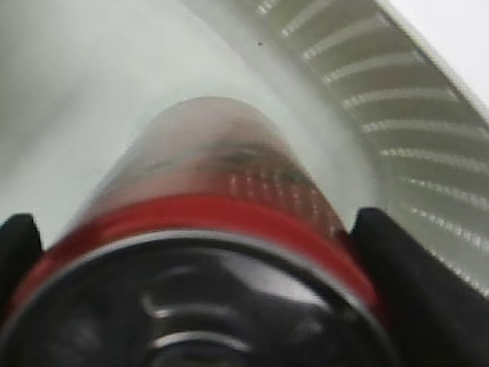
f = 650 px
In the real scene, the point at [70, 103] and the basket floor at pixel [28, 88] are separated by 2cm, point to point.
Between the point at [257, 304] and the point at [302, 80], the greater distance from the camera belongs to the point at [302, 80].
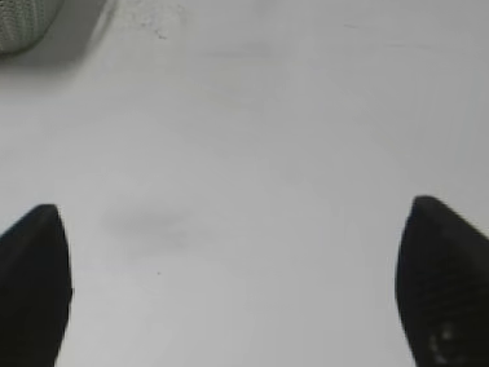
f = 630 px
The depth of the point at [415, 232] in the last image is 11cm.
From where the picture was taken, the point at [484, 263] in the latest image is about 10cm away.
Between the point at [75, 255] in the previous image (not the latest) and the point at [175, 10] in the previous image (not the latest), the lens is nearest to the point at [75, 255] in the previous image (not the latest).
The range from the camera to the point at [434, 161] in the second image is 39cm.
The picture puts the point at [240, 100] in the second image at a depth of 41cm.
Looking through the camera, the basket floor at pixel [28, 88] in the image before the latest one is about 26cm away.
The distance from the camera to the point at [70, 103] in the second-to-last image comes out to 26cm.
